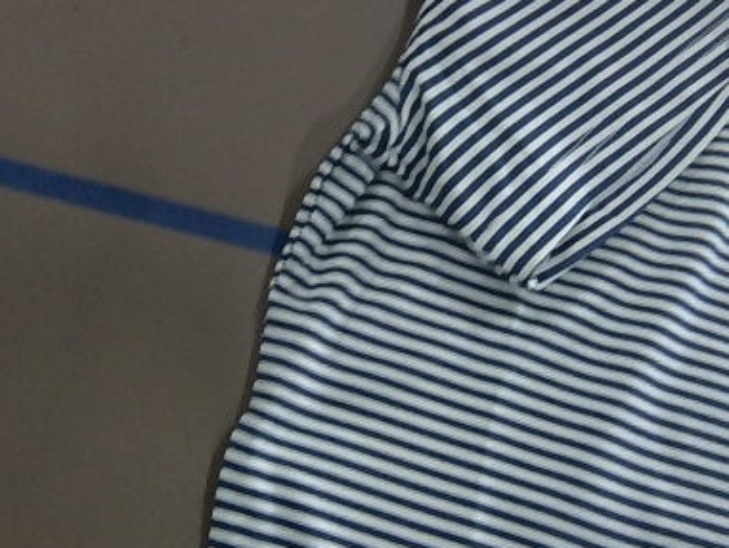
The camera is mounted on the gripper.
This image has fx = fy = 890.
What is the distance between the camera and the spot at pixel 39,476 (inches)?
11 inches.
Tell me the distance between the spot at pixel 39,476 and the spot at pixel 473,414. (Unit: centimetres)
14 centimetres.
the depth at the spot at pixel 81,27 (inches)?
12 inches.
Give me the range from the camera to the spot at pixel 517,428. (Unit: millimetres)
304 millimetres.
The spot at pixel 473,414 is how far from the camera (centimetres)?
30 centimetres.
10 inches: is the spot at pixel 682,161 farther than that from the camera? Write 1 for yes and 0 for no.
1
